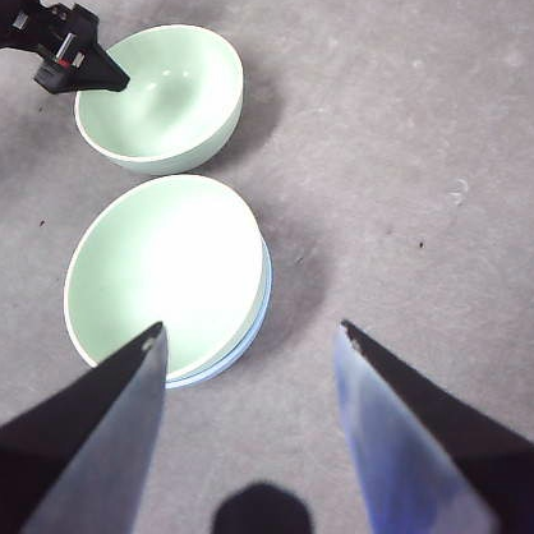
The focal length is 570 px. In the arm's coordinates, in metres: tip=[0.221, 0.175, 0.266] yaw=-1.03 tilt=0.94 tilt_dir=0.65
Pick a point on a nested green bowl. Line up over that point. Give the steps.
Nested green bowl: pixel (166, 272)
Spot straight below the gripper: (308, 491)
Offset right in the picture ≈ -0.094 m
Offset up in the picture ≈ 0.140 m
Picture right, in the arm's axes = (cos(yaw), sin(yaw)) = (cos(-1.03), sin(-1.03)) = (0.515, -0.857)
Picture up, in the arm's axes = (-sin(yaw), cos(yaw)) = (0.857, 0.515)
Move = offset right · picture right + offset up · picture up = -0.094 · (0.515, -0.857) + 0.140 · (0.857, 0.515) = (0.072, 0.153) m
New position = tip + move = (0.221, 0.175) + (0.072, 0.153) = (0.293, 0.328) m
Distance to move = √(0.072² + 0.153²) = 0.169 m
Lined up before moving (within 0.02 m)? 0.169 ≥ 0.02, so no
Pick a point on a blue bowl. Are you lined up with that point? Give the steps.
Blue bowl: pixel (258, 317)
Spot straight below the gripper: (308, 491)
Offset right in the picture ≈ -0.024 m
Offset up in the picture ≈ 0.094 m
Picture right, in the arm's axes = (cos(yaw), sin(yaw)) = (cos(-1.03), sin(-1.03)) = (0.515, -0.857)
Picture up, in the arm's axes = (-sin(yaw), cos(yaw)) = (0.857, 0.515)
Move = offset right · picture right + offset up · picture up = -0.024 · (0.515, -0.857) + 0.094 · (0.857, 0.515) = (0.068, 0.069) m
New position = tip + move = (0.221, 0.175) + (0.068, 0.069) = (0.289, 0.244) m
Distance to move = √(0.068² + 0.069²) = 0.097 m
Lined up (within 0.02 m)? 0.097 ≥ 0.02, so no
